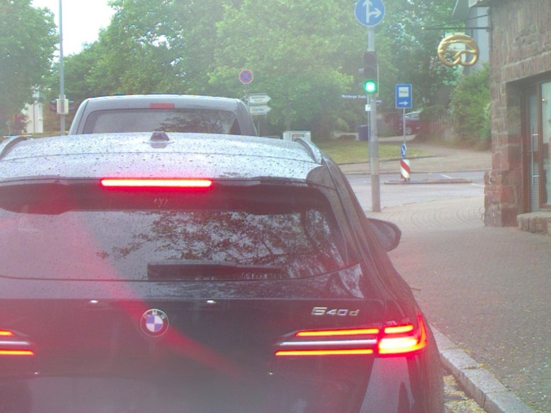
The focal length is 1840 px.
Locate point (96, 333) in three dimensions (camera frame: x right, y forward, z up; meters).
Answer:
(-0.52, 5.31, -0.37)

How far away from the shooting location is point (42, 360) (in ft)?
17.4

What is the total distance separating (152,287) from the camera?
532cm

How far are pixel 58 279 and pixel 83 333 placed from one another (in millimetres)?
173

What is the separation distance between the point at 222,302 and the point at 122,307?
0.95 ft

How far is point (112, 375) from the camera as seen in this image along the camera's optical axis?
17.4 ft

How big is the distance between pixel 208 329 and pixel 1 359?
23.6 inches

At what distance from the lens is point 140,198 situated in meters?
5.62

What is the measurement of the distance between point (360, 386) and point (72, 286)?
0.89 meters

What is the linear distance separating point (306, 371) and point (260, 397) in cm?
16

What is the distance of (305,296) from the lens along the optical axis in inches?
211

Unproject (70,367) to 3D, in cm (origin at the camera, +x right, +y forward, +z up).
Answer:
(-59, 530, -46)

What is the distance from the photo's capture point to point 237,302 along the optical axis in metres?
5.35

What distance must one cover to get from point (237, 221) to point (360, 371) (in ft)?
1.85

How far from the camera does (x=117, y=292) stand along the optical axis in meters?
5.28

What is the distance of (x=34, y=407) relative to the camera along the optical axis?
17.5ft

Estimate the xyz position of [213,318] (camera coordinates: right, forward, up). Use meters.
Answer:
(-0.18, 5.28, -0.32)

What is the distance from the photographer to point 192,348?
5.28m
